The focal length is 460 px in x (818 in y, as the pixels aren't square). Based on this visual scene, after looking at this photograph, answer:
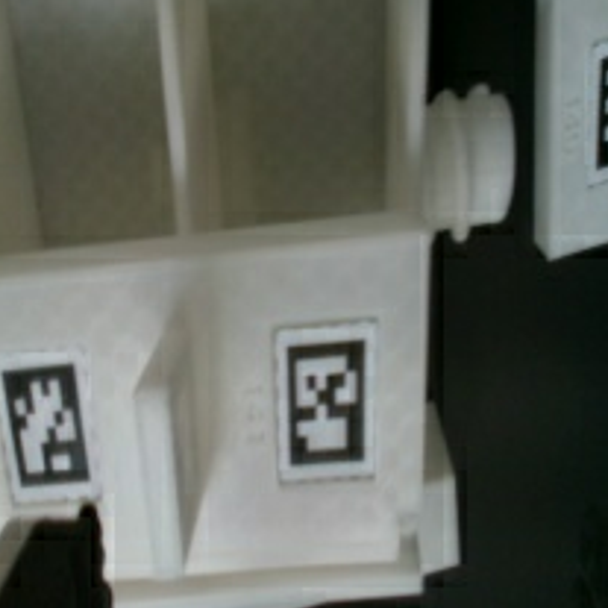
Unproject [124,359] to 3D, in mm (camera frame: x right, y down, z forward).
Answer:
(-43, 8, 111)

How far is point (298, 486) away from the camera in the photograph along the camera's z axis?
0.400ft

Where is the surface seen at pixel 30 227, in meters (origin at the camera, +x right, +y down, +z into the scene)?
(-0.088, -0.014, 0.151)

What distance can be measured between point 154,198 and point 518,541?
162mm

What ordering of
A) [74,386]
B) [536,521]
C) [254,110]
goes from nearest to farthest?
[74,386]
[254,110]
[536,521]

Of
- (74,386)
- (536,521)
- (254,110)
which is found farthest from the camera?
(536,521)

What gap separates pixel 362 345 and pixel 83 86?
3.95 inches

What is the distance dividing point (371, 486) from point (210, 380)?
0.147 ft

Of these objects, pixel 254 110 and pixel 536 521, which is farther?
pixel 536 521

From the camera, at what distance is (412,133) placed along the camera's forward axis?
0.116 metres

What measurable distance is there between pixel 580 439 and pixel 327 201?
0.115m

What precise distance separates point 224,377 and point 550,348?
127 mm

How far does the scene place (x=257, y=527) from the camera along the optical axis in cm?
12.4

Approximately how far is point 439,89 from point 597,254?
68 millimetres

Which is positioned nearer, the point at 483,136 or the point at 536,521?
the point at 483,136

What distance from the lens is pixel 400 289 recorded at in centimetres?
11.0

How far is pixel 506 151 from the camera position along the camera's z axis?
123 mm

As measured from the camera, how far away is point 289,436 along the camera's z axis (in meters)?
0.119

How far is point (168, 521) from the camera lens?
10.1cm

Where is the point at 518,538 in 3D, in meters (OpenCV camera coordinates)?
(0.089, 0.055, 0.192)

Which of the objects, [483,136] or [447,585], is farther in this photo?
[447,585]

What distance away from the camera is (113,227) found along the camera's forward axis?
156 millimetres

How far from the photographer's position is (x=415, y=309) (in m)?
0.111
